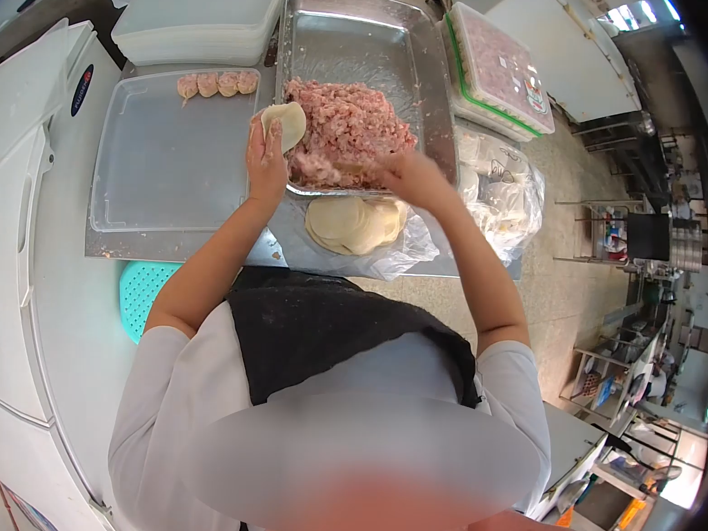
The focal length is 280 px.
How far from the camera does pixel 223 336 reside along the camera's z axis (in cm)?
21.0

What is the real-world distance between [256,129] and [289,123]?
55mm

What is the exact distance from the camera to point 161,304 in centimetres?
28.4

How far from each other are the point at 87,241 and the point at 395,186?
55.8 centimetres

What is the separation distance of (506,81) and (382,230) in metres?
0.464

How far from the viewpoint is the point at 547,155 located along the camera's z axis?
1784 millimetres

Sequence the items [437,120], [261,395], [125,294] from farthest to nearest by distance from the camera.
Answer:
[125,294] > [437,120] > [261,395]

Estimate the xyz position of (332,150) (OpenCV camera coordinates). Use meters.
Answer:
(-0.033, -0.186, 0.428)

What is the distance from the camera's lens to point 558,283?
1.883 meters

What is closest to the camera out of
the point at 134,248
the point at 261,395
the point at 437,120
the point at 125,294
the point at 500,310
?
the point at 261,395

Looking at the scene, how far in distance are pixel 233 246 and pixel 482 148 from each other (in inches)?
19.89

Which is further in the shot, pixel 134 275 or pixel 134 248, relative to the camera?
pixel 134 275

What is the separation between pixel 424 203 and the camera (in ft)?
1.144

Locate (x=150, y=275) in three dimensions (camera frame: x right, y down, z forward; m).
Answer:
(-0.527, 0.023, 0.588)

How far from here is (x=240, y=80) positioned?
15.03 inches

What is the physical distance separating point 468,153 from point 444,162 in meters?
0.053

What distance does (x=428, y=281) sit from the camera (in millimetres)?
1509

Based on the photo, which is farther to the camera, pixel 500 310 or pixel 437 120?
pixel 437 120

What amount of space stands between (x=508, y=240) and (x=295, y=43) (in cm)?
63.0

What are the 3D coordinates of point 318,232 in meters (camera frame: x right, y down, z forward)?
(-0.057, -0.055, 0.455)

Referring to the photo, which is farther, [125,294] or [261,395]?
[125,294]

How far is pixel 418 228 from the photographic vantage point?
21.10 inches

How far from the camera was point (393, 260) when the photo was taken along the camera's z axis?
1.704 feet
